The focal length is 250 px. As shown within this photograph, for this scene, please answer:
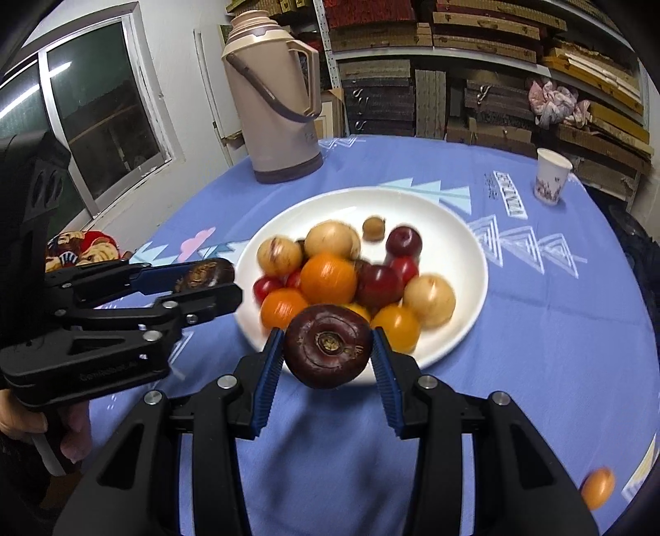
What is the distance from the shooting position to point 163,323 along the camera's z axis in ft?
0.302

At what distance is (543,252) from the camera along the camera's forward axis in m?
0.238

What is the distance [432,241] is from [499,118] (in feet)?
3.882

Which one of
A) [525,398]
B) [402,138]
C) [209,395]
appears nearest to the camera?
[209,395]

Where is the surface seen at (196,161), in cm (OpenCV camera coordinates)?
(-77.0, -65.5, 125.6)

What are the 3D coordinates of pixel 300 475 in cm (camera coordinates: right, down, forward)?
(-1.9, 14.9, 14.0)

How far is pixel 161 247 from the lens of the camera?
0.395 m

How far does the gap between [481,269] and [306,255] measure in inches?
6.56

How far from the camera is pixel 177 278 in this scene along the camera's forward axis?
0.506ft

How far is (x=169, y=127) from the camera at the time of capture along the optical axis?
3.443 ft

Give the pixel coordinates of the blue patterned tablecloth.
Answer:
[556, 330]

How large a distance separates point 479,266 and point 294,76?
0.447 metres

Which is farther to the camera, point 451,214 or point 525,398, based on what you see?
point 451,214

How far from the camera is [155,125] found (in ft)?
3.299

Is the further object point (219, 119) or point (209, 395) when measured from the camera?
point (219, 119)

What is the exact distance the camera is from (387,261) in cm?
25.3

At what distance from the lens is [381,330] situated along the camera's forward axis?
0.113 meters

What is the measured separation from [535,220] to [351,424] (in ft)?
1.227
